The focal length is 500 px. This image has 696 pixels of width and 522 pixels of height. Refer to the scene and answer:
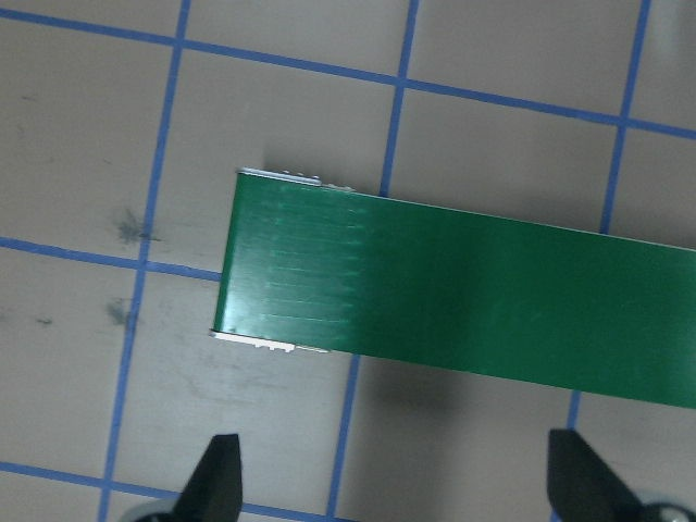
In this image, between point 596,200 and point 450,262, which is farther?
point 596,200

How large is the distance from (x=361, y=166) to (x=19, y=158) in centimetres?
36.7

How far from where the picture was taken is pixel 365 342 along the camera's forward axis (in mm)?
470

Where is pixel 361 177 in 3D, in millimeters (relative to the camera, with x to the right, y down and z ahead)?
(8, -86, 541)

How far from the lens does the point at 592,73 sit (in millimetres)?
545

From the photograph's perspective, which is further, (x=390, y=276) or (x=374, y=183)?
(x=374, y=183)

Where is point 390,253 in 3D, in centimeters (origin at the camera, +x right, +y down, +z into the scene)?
(3.5, -0.4, 47.4)

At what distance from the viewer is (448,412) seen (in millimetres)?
544

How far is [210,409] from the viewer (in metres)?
0.539

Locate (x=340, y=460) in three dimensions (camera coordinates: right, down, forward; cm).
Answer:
(-1.4, 21.8, 54.2)

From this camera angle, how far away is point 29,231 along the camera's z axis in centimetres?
53.5

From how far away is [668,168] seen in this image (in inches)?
21.52

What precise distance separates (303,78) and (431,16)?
15.3 cm

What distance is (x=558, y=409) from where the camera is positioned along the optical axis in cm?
54.6

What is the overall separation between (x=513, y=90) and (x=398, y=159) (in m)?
0.145

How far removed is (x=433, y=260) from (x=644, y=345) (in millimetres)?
217

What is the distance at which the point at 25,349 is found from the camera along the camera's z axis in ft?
1.756

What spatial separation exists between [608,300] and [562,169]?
0.503ft

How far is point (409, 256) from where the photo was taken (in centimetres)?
47.5

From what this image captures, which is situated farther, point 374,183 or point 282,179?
point 374,183

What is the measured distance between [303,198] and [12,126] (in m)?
0.335
